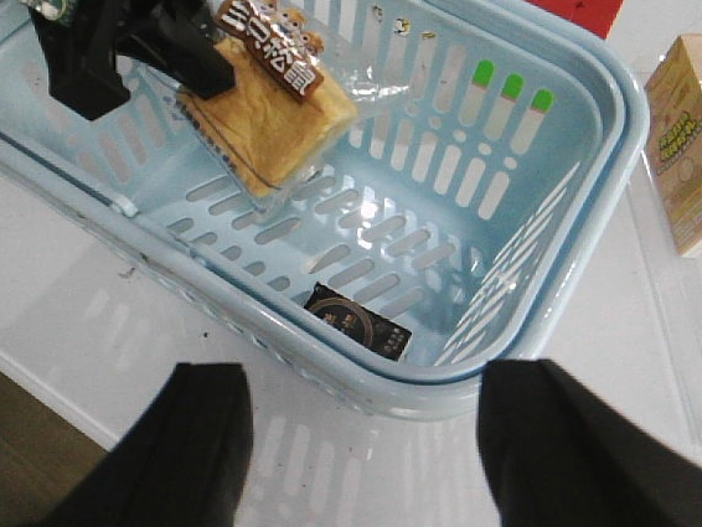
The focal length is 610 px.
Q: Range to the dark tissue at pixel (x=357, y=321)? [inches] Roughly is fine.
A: 16 inches
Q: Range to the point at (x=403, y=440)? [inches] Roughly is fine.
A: 16 inches
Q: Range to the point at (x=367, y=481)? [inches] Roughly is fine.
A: 16 inches
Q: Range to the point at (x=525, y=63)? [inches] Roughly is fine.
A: 13 inches
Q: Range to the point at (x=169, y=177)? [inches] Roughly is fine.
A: 19 inches
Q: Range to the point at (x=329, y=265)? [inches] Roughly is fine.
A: 18 inches
